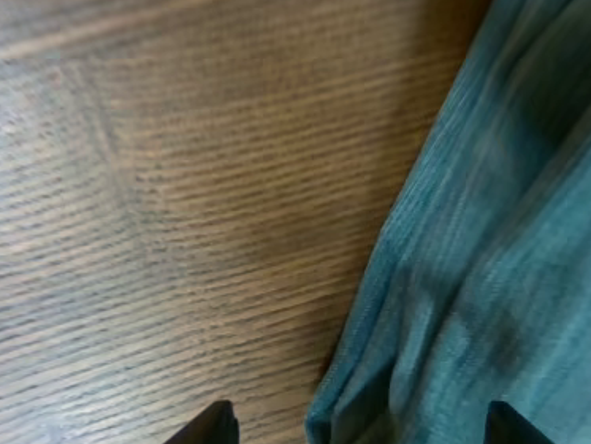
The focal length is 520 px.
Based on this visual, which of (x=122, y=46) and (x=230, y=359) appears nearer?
(x=122, y=46)

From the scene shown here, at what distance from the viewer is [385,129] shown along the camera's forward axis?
11.2 cm

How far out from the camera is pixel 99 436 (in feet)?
0.42

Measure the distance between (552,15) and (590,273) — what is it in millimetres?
61

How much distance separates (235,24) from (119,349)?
7.5cm

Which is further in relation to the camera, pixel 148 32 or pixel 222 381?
pixel 222 381

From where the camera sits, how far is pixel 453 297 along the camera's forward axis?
11.8 cm

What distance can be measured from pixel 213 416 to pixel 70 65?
6.8cm

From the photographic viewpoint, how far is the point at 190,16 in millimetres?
101

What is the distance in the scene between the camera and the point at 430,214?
0.383ft

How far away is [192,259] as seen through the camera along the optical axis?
11.7 centimetres

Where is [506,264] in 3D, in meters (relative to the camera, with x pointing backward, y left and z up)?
(-0.113, -0.049, -0.010)

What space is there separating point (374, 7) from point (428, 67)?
1.7 centimetres

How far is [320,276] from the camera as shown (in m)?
0.12

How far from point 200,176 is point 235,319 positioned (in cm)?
3.5

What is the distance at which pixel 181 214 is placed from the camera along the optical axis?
113 millimetres

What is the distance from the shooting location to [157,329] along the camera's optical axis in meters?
0.12

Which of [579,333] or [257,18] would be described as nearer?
[257,18]

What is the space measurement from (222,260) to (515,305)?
6.9 cm

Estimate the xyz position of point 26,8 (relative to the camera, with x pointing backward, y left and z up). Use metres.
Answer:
(-0.098, 0.046, 0.037)

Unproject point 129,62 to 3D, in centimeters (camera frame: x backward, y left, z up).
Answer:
(-10.2, 3.1, 3.0)
